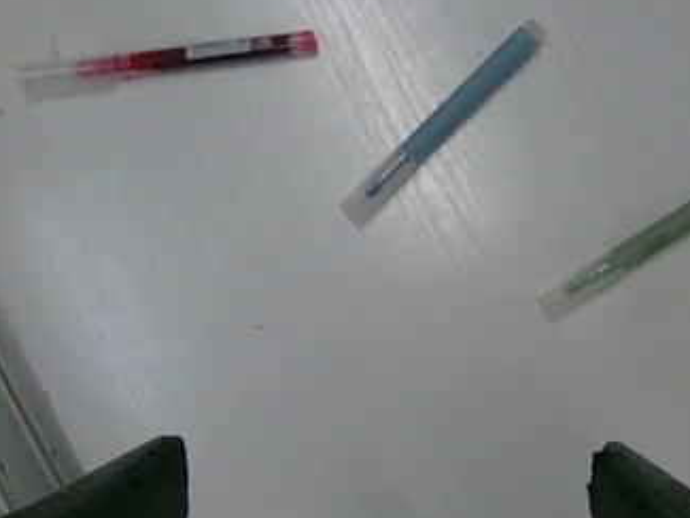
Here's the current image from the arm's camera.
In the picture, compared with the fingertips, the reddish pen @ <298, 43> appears higher.
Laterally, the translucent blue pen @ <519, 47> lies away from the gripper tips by 4.9 cm right.
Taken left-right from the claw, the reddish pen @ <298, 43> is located 5.1 cm left.
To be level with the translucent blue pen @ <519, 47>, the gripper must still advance 26.0 cm.
